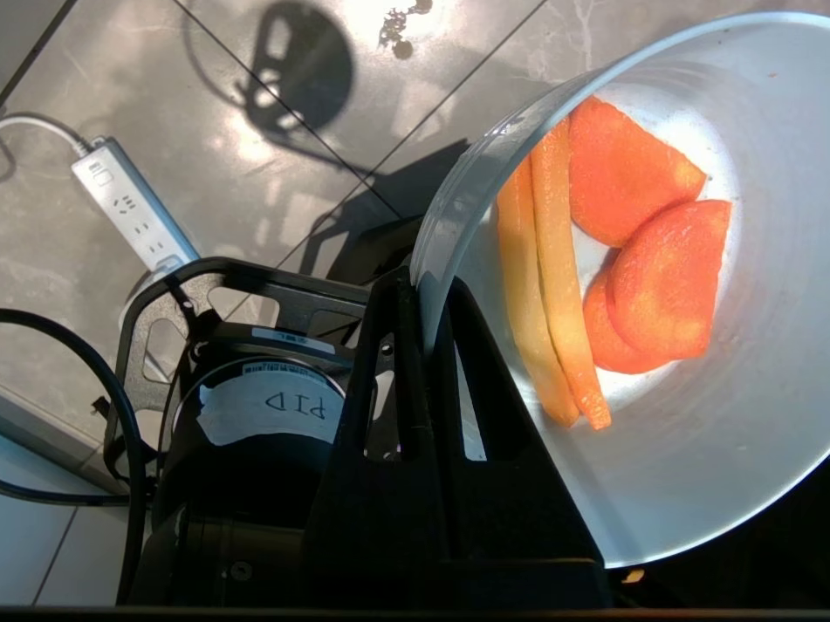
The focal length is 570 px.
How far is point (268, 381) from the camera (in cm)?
26.3
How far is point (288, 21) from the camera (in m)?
0.651
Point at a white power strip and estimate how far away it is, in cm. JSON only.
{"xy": [107, 174], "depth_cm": 69.4}
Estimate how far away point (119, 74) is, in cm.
66.6
